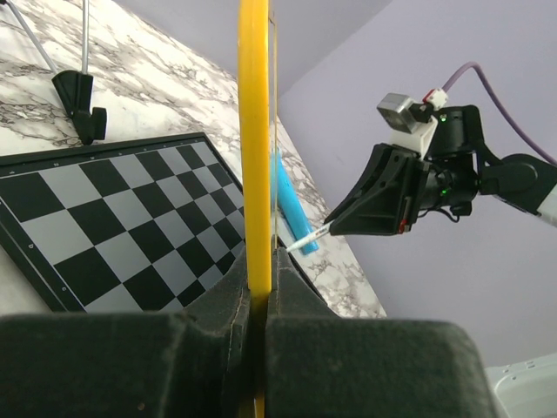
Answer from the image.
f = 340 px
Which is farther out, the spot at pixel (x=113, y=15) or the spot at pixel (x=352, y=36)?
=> the spot at pixel (x=352, y=36)
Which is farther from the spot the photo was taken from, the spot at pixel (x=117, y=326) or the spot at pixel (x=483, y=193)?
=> the spot at pixel (x=483, y=193)
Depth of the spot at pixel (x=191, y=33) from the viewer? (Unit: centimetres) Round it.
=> approximately 67 centimeters
